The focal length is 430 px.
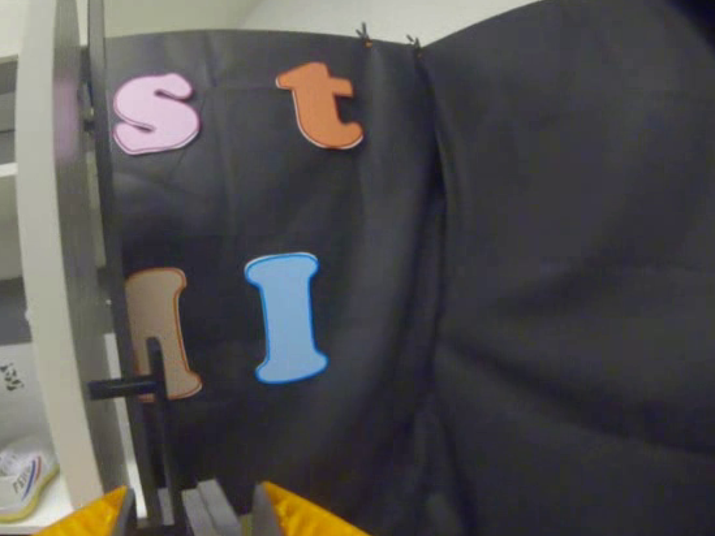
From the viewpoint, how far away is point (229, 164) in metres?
0.863

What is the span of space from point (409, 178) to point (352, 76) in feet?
1.124

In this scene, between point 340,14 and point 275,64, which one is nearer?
point 275,64

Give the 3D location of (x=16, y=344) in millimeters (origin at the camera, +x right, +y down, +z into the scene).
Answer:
(-538, 132, 496)

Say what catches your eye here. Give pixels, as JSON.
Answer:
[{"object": "dark bar handle", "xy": [158, 392]}]

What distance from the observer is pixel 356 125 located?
3.163 feet

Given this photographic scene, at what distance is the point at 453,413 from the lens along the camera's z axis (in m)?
0.897

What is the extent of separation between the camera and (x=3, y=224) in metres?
0.508

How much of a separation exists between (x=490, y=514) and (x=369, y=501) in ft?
1.113

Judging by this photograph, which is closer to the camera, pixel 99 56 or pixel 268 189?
pixel 99 56

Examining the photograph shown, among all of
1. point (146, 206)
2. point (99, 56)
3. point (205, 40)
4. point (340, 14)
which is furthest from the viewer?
point (340, 14)

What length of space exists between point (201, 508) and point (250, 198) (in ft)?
2.263

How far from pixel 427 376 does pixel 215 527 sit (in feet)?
2.095

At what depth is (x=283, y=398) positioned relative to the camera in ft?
2.834

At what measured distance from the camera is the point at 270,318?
0.860 meters

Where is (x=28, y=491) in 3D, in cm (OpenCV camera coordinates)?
(-38.2, 32.0, 32.6)

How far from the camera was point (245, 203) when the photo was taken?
2.835ft

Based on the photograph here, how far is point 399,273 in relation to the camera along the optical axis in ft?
3.035
